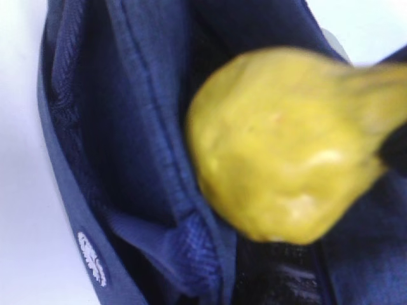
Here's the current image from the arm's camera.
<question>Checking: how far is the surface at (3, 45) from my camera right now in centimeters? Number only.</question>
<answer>30</answer>
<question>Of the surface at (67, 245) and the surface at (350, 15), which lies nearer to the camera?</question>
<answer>surface at (67, 245)</answer>
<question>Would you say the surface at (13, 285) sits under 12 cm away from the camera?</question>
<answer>no</answer>
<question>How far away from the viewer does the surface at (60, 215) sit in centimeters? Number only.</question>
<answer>27</answer>
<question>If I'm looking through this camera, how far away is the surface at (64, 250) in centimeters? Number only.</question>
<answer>27</answer>
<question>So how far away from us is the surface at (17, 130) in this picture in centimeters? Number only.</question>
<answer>28</answer>
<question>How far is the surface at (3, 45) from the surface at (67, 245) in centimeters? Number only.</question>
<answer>19</answer>
